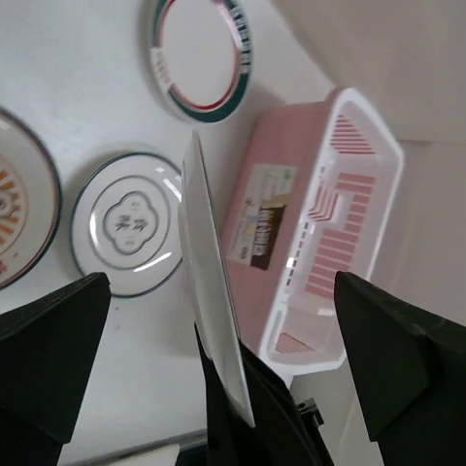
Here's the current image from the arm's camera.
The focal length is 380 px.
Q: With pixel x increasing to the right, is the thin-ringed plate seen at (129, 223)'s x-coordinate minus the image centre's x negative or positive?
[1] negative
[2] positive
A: [1]
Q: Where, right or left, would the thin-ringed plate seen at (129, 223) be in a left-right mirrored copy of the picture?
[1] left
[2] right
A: [2]
